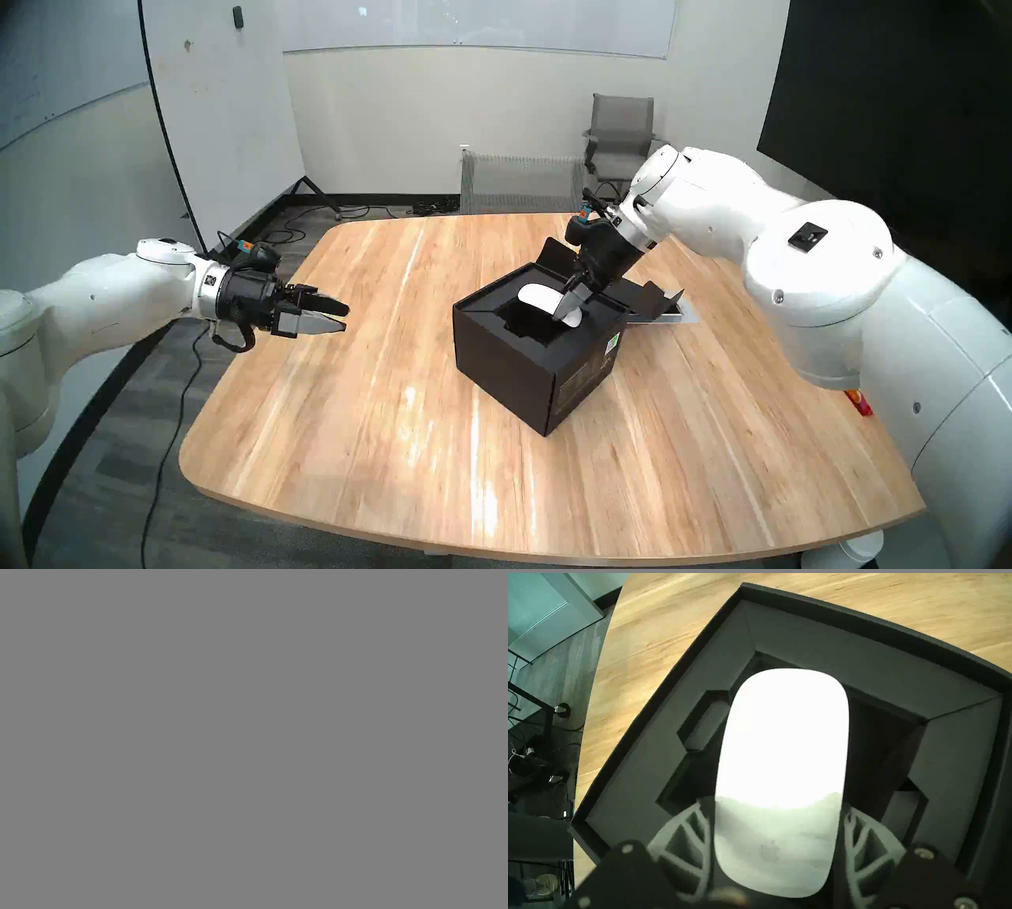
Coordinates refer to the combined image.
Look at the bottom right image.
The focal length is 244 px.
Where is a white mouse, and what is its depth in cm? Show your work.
Pixel: (782, 760)
Edge pixels: (767, 893), (793, 668)
Apparent span = √((793 − 767)² + (893 − 668)²) = 226 px
Actual span ≈ 10.8 cm
Distance = focal length × actual span ÷ apparent span = 244 × 10.8 ÷ 226 = 11.7 cm
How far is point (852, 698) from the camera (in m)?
0.15
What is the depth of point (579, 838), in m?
0.13
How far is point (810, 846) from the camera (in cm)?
10.1
